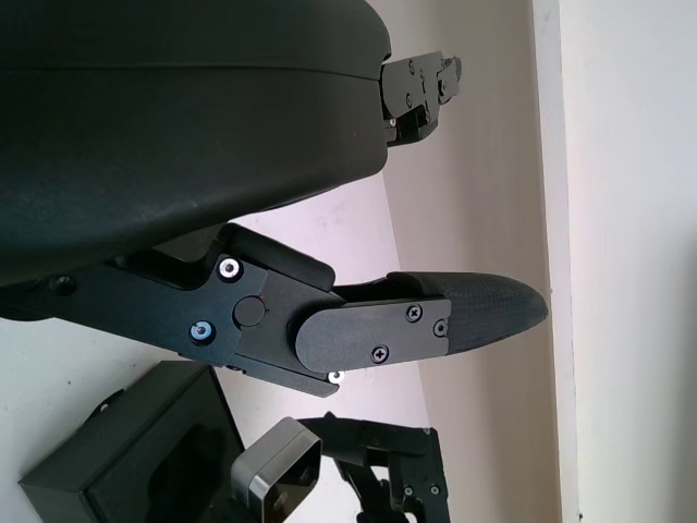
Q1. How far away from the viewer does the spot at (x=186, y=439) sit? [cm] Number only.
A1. 20.8

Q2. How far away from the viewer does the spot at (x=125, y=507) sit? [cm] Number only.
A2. 17.0

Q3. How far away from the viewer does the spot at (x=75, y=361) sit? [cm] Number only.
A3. 19.6

